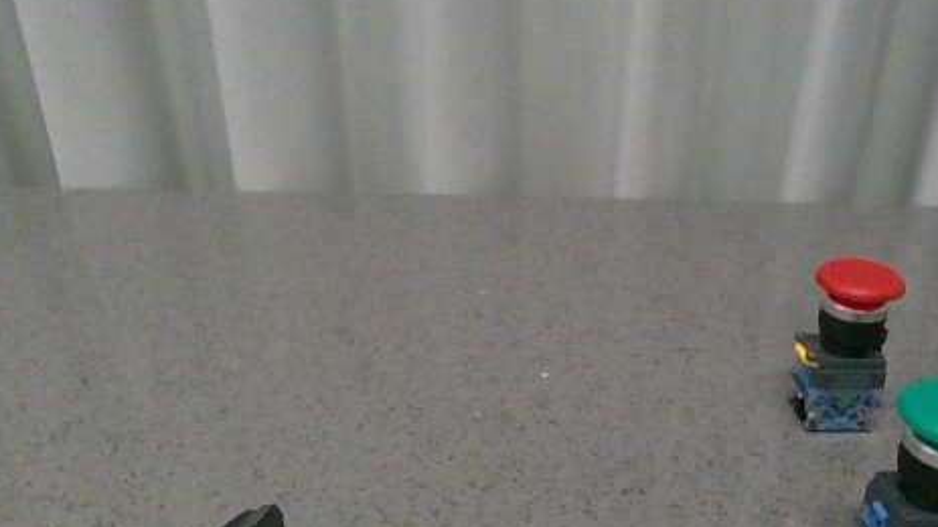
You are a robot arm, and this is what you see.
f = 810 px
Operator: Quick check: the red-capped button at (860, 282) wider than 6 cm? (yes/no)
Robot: No.
